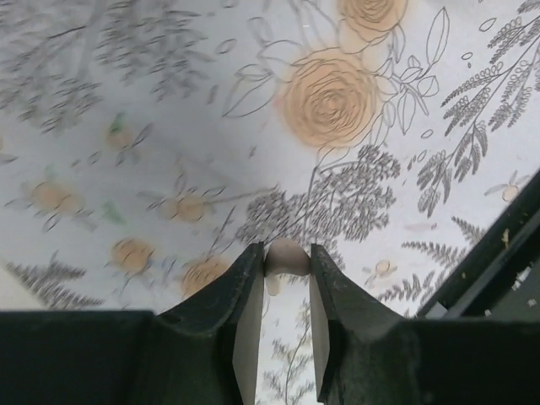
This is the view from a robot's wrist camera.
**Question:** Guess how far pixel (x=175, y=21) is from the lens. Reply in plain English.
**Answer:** I'd estimate 0.136 m.

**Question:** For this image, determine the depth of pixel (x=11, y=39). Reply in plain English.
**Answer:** 0.136 m.

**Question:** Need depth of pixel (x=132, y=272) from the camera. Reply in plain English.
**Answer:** Maybe 0.181 m.

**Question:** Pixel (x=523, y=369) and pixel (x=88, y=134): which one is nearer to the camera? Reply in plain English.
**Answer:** That would be pixel (x=523, y=369).

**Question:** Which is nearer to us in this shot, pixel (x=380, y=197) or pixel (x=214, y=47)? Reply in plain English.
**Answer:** The closer one is pixel (x=214, y=47).

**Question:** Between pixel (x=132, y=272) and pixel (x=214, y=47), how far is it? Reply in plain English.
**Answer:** They're about 0.112 m apart.

